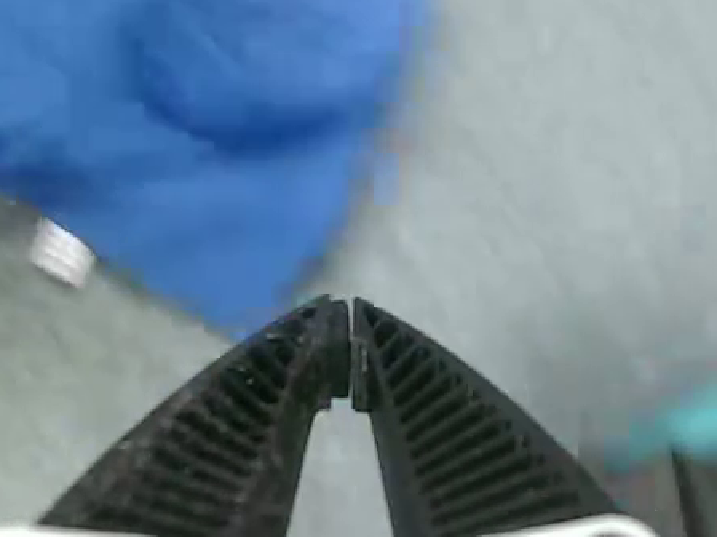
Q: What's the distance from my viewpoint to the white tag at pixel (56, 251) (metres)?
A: Around 0.248 metres.
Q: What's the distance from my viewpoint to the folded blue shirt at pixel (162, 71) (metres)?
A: Around 0.250 metres.
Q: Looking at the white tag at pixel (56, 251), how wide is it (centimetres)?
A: It measures about 1.5 centimetres.
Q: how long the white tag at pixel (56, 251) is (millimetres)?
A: close to 21 millimetres
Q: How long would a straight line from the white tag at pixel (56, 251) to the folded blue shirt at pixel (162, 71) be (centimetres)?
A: Roughly 7.1 centimetres in a straight line.
